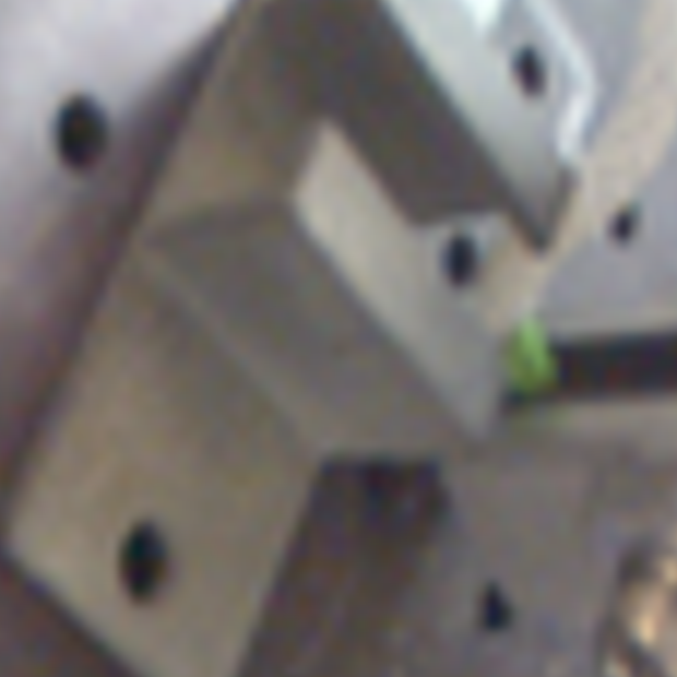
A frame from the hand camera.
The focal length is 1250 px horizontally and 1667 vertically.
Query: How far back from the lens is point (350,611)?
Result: Looking through the camera, point (350,611) is about 5.8 inches away.
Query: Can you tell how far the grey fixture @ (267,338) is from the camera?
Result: The photo places the grey fixture @ (267,338) at a depth of 5.0 inches.
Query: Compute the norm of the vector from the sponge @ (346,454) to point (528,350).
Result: No sponge in view, so I can't say.
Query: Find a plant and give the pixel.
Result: I can't answer that: there isn't a plant in the photo.
